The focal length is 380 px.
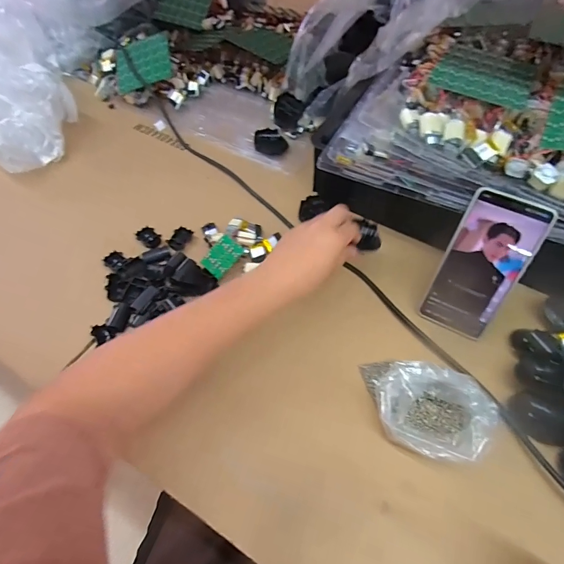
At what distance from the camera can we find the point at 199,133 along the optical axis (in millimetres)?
692

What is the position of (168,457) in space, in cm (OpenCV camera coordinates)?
(-10.6, 16.5, 35.3)

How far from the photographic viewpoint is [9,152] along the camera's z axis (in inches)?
23.49

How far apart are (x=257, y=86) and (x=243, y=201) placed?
316 millimetres

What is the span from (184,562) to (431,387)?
353 mm

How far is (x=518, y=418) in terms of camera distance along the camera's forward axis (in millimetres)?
394

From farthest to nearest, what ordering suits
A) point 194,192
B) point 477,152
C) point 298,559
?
1. point 194,192
2. point 477,152
3. point 298,559

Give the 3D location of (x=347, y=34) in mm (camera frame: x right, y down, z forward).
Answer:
(124, -469, 713)

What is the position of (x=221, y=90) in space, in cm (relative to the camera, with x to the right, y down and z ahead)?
(-12.4, -38.9, 76.7)

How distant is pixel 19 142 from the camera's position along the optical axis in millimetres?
612

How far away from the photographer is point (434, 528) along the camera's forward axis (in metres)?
0.373

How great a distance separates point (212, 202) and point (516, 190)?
0.400 m

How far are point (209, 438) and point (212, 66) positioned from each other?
28.62 inches

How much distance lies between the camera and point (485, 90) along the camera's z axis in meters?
0.417

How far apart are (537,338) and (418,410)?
0.166 meters

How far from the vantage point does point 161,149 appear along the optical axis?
650mm

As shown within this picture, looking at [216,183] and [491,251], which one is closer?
[491,251]

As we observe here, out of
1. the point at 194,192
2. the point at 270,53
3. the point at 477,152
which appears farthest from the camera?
the point at 270,53

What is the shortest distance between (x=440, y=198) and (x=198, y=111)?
0.508m

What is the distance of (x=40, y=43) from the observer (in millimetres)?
745

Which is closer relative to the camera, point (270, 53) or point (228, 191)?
point (228, 191)

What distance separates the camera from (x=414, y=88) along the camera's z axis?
444mm

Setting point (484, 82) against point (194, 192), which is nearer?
point (484, 82)
